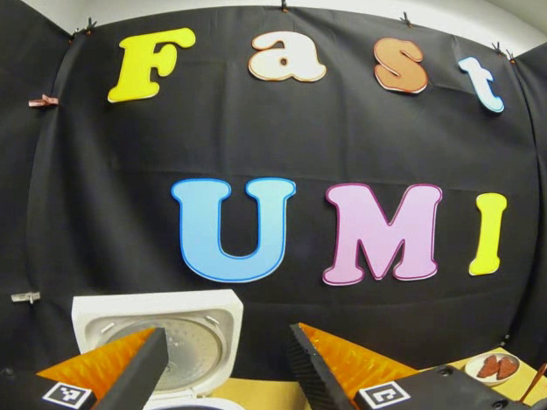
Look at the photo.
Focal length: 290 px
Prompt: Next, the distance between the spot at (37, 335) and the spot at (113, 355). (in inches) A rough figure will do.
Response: 36in or so.

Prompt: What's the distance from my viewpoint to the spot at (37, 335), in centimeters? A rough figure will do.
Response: 57cm from the camera.

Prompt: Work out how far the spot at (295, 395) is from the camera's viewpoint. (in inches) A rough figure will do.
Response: Depth: 23in.

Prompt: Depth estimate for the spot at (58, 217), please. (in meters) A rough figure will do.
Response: It's 0.68m away.

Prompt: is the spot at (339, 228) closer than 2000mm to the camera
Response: Yes.

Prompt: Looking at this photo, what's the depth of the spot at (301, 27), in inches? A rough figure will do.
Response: Estimated at 31in.

